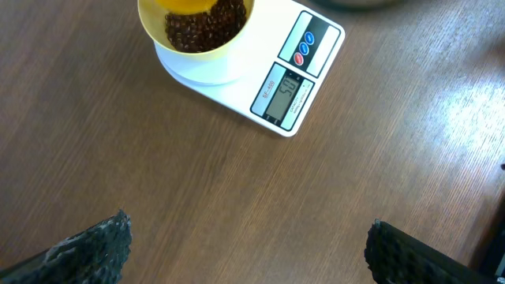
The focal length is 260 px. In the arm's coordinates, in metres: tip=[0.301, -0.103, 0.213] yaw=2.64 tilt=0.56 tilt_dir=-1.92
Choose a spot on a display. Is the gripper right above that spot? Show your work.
Display: pixel (286, 90)
Where the gripper would land: (269, 187)
Gap right in the image ≈ 0.021 m
Gap up in the image ≈ 0.118 m
Image right, in the arm's axes = (cos(yaw), sin(yaw)) = (cos(2.64), sin(2.64)) = (-0.877, 0.481)
Image up, in the arm's axes = (-sin(yaw), cos(yaw)) = (-0.481, -0.877)
Move = gap right × image right + gap up × image up = 0.021 × (-0.877, 0.481) + 0.118 × (-0.481, -0.877) = (-0.075, -0.093) m
Goal = tip + move = (0.301, -0.103) + (-0.075, -0.093) = (0.226, -0.196) m
Length of the move = √((-0.075)² + (-0.093)²) = 0.119 m
Lined up (within 0.02 m)? 0.119 ≥ 0.02, so no
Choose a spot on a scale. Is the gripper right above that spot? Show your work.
Scale: pixel (263, 80)
Where the gripper would land: (269, 187)
Gap right in the image ≈ -0.006 m
Gap up in the image ≈ 0.129 m
Image right, in the arm's axes = (cos(yaw), sin(yaw)) = (cos(2.64), sin(2.64)) = (-0.877, 0.481)
Image up, in the arm's axes = (-sin(yaw), cos(yaw)) = (-0.481, -0.877)
Move = gap right × image right + gap up × image up = -0.006 × (-0.877, 0.481) + 0.129 × (-0.481, -0.877) = (-0.057, -0.116) m
Goal = tip + move = (0.301, -0.103) + (-0.057, -0.116) = (0.244, -0.219) m
Length of the move = √((-0.057)² + (-0.116)²) = 0.129 m
Lined up (within 0.02 m)? 0.129 ≥ 0.02, so no
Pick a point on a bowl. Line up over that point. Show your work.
Bowl: pixel (153, 12)
Where the gripper would land: (269, 187)
Gap right in the image ≈ -0.114 m
Gap up in the image ≈ 0.181 m
Image right, in the arm's axes = (cos(yaw), sin(yaw)) = (cos(2.64), sin(2.64)) = (-0.877, 0.481)
Image up, in the arm's axes = (-sin(yaw), cos(yaw)) = (-0.481, -0.877)
Move = gap right × image right + gap up × image up = -0.114 × (-0.877, 0.481) + 0.181 × (-0.481, -0.877) = (0.013, -0.214) m
Goal = tip + move = (0.301, -0.103) + (0.013, -0.214) = (0.314, -0.317) m
Length of the move = √(0.013² + (-0.214)²) = 0.214 m
Lined up to begin with (within 0.02 m)? 0.214 ≥ 0.02, so no
